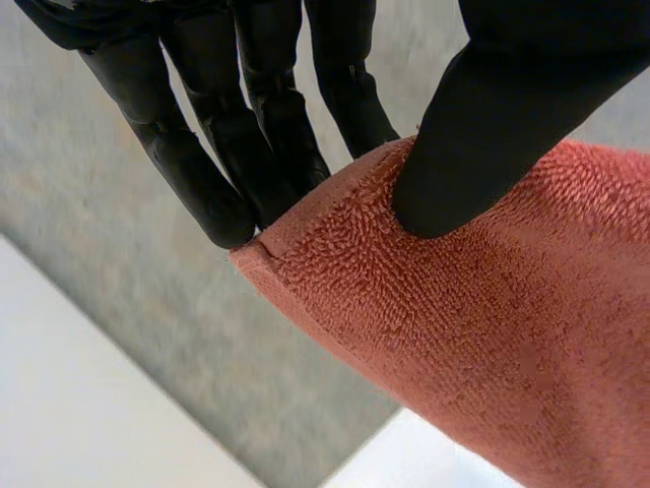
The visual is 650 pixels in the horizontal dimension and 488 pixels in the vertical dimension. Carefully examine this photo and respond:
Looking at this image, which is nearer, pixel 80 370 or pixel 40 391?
pixel 40 391

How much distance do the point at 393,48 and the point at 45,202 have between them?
0.55 meters

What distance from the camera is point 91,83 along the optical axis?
555 millimetres

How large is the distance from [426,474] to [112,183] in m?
0.58

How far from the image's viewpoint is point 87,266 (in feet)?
1.89

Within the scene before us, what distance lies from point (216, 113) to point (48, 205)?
22.45 inches

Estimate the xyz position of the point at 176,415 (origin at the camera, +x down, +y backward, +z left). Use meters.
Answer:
(0.242, -0.571, 0.216)

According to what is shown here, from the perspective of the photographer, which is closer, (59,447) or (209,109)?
(209,109)

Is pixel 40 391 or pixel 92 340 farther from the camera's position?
pixel 92 340

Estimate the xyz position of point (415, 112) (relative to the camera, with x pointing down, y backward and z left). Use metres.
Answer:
(-0.205, -0.604, -0.136)

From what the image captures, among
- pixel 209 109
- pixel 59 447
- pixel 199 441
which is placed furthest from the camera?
pixel 199 441

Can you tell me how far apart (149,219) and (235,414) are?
1.072ft

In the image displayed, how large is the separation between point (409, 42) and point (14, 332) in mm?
636

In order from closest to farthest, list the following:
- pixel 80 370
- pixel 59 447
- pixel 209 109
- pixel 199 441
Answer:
pixel 209 109
pixel 59 447
pixel 80 370
pixel 199 441

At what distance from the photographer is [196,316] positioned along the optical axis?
0.60 m

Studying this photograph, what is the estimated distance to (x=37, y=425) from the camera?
1.273 ft

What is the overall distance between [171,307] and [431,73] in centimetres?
52.7

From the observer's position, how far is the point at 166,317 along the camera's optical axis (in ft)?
1.96

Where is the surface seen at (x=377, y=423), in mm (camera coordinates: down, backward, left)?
(287, -647, -84)

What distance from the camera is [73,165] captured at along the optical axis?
562 mm

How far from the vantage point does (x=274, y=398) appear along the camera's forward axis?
62.7 cm

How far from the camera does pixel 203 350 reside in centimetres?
60.8

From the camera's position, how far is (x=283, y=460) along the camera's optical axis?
637mm
